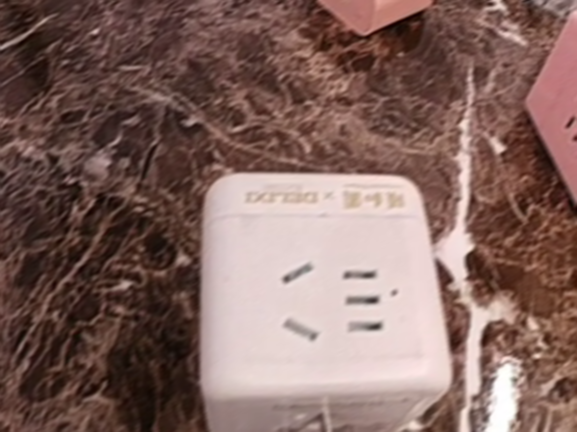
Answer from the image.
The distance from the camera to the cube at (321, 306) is 13.3 cm.
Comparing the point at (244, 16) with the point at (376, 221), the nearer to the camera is the point at (376, 221).
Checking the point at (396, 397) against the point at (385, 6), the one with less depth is the point at (396, 397).
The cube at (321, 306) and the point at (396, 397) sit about 2.6 cm from each other.
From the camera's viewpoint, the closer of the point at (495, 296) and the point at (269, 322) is the point at (269, 322).
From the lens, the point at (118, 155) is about 22.2 cm away.
